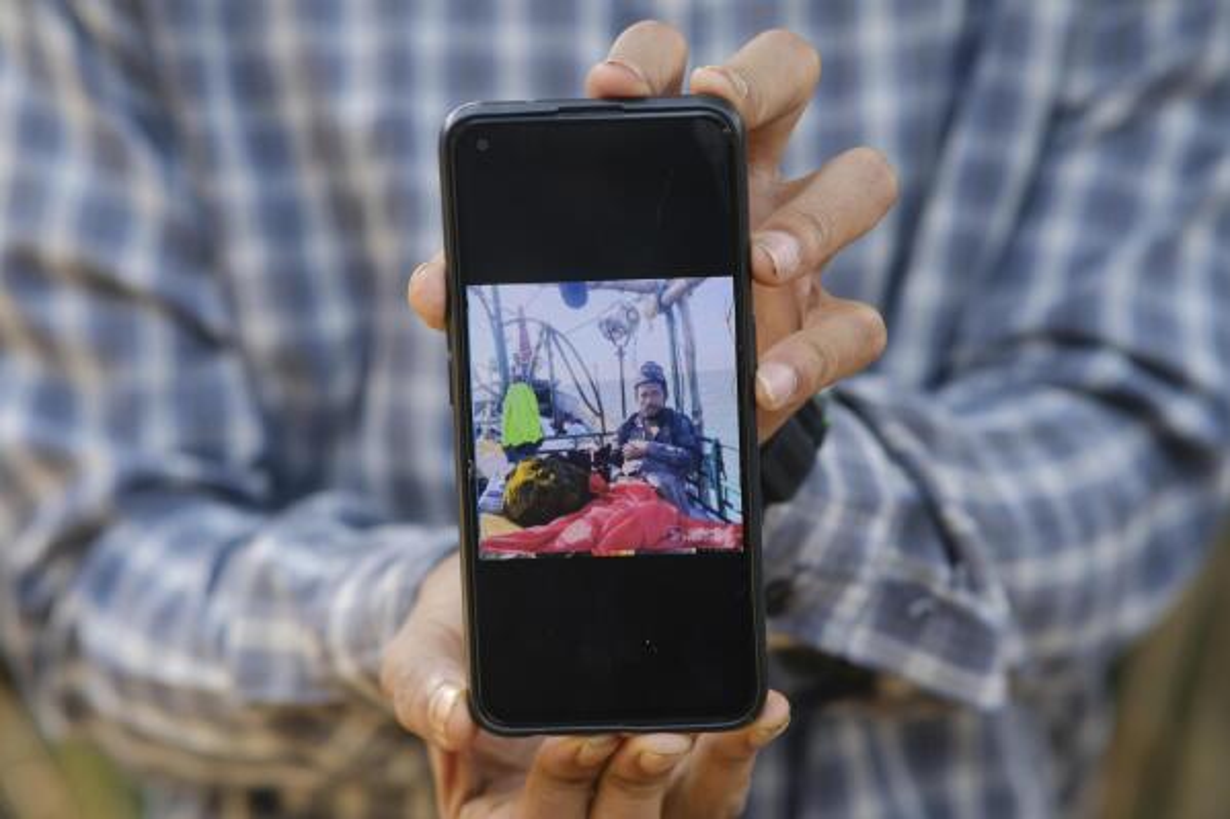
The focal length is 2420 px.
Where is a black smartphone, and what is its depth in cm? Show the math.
Position in the image: (606, 411)
Opposite edges: (588, 103), (619, 725)
Size in pixels = √((619 − 588)² + (725 − 103)²) = 623 px
Real size ≈ 16.1 cm
Depth = focal length × real size ÷ size in pixels = 2420 × 16.1 ÷ 623 = 62.5 cm
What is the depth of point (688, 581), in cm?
63.3
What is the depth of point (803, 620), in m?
0.790
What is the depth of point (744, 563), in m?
0.633
